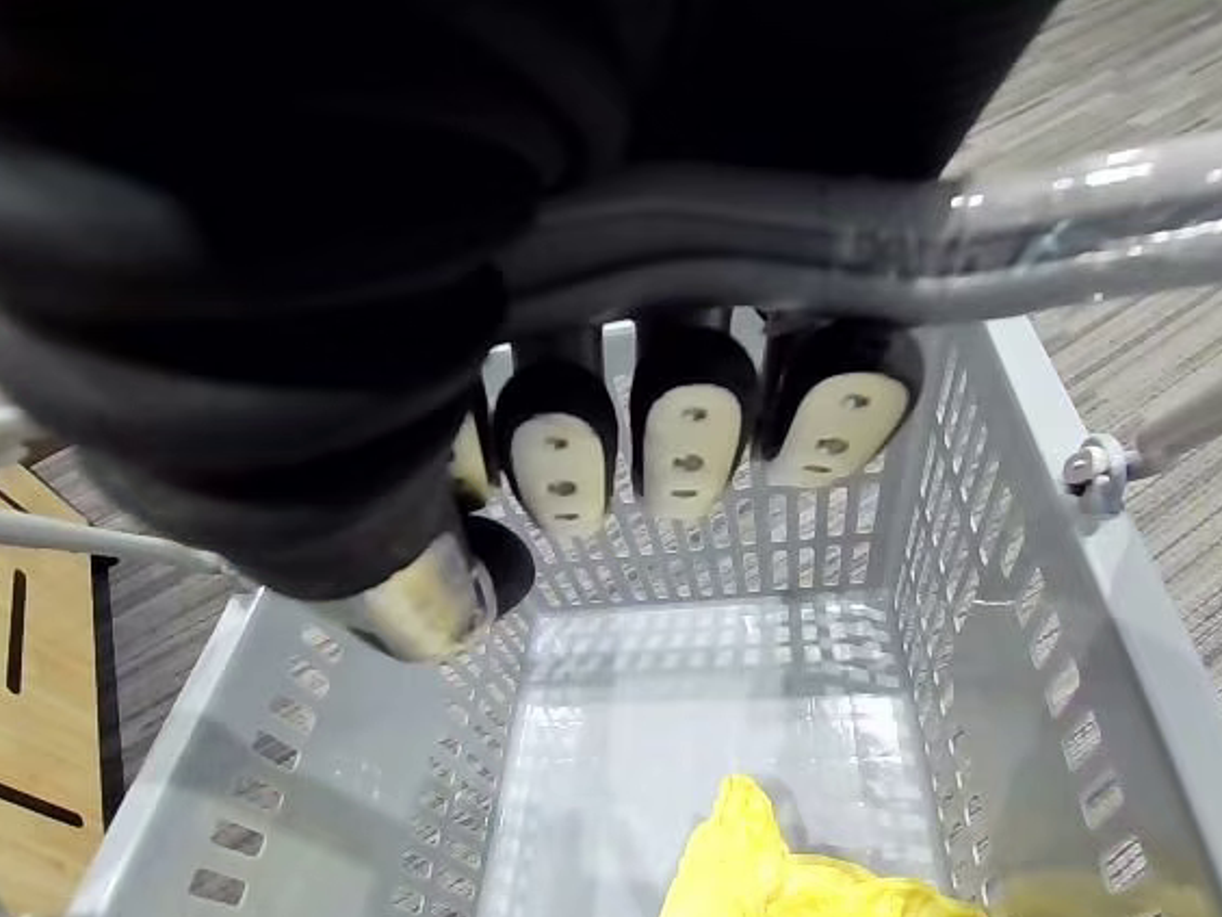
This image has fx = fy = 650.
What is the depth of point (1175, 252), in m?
0.061
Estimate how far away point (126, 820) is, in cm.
18.0
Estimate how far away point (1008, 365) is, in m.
0.189
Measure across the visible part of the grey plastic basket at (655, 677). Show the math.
True size ≈ 25.8 cm
Endpoints: (191, 677), (1205, 677)
Apparent size = 1205 - 191 = 1014 px
